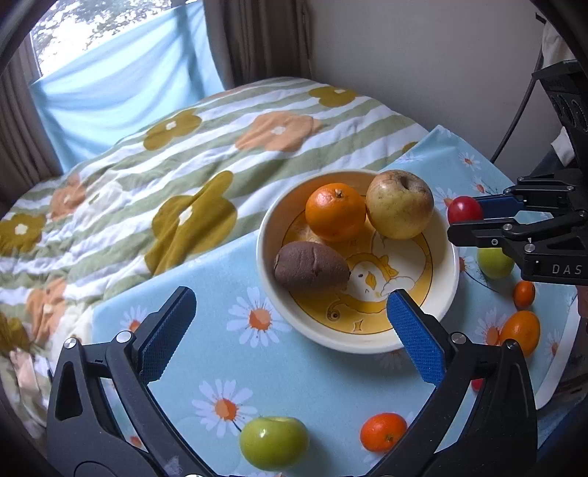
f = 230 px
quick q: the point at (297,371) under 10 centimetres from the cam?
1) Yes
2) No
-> 2)
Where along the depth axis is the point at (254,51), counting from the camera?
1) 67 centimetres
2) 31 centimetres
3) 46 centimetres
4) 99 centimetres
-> 4)
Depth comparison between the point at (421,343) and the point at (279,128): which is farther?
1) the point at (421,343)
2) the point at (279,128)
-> 2)
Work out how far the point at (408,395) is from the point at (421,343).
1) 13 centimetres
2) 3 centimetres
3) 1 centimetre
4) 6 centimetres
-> 1)
